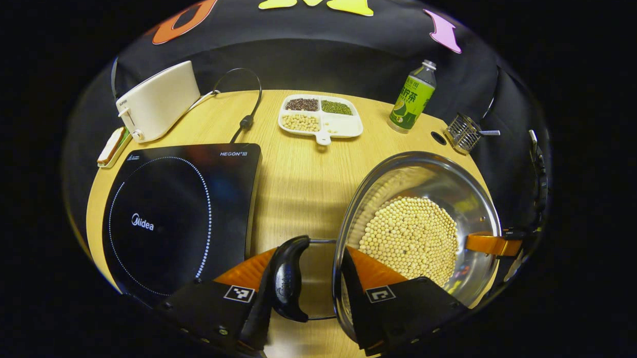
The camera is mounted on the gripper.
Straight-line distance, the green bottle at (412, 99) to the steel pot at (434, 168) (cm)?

17.6

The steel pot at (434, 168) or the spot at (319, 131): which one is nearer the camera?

steel pot at (434, 168)

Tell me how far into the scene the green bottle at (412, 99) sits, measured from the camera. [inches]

9.6

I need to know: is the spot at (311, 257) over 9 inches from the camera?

no

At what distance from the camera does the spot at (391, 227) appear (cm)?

17.6

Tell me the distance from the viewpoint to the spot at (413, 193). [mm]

203

